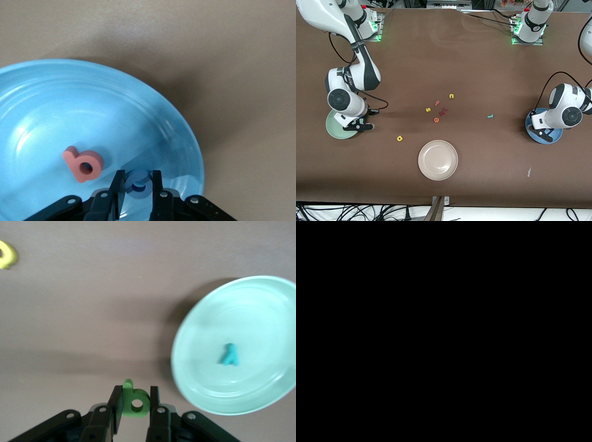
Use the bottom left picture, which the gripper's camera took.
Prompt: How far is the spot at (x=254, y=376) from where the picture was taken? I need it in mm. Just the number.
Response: 270

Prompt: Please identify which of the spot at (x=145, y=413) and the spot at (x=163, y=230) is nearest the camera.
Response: spot at (x=145, y=413)

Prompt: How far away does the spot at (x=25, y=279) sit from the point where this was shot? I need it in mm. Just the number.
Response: 204

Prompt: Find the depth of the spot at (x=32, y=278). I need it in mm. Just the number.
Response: 205

